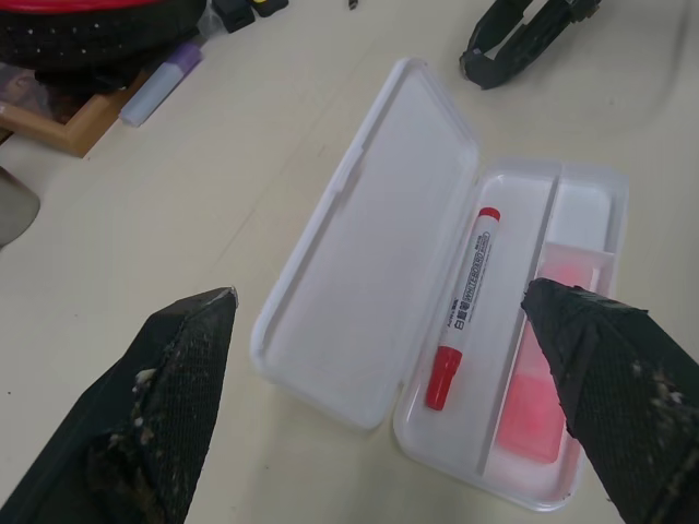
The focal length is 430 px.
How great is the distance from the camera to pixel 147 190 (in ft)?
1.27

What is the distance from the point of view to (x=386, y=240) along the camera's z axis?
0.751 feet

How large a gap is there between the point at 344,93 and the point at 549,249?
23.0cm

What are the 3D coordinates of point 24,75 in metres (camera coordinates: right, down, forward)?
(-0.376, -0.219, 0.493)

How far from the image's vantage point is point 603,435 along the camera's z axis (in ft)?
0.24

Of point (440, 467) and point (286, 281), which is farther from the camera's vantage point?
point (440, 467)

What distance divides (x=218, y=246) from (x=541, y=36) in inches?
10.87

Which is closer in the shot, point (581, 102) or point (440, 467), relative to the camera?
point (440, 467)

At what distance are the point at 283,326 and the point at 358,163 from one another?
8.9 centimetres

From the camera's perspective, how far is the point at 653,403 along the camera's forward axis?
6.3 cm

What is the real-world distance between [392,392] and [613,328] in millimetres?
167

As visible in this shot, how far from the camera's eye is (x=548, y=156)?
11.32 inches

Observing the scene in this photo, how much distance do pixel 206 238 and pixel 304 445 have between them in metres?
0.18

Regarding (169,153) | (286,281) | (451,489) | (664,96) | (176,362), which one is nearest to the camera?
(176,362)

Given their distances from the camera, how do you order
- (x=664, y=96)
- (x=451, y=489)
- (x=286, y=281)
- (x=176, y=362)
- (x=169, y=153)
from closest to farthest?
(x=176, y=362)
(x=286, y=281)
(x=451, y=489)
(x=664, y=96)
(x=169, y=153)

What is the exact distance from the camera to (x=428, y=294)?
24.8 centimetres

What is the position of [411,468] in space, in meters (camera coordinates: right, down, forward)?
(0.031, 0.104, 0.217)

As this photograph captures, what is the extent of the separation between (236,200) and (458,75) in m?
0.21

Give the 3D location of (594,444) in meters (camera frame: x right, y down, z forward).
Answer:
(0.043, 0.032, 0.075)

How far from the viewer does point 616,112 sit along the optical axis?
11.50 inches

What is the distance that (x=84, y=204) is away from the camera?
0.40 meters

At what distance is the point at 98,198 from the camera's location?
400mm

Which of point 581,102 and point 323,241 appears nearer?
point 323,241
